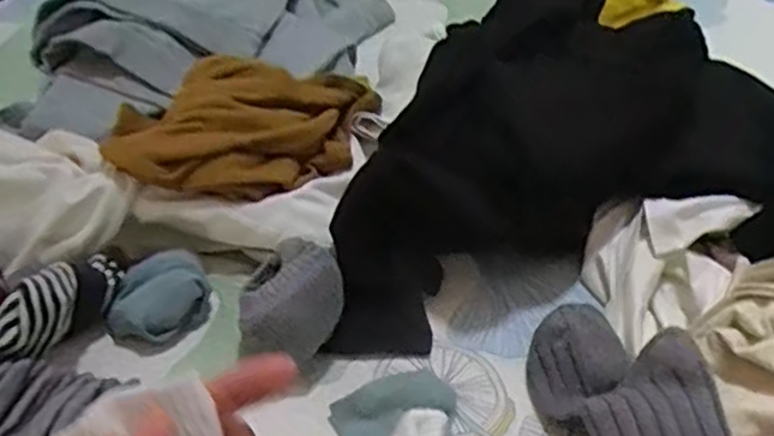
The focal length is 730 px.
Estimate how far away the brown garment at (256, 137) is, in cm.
67.9
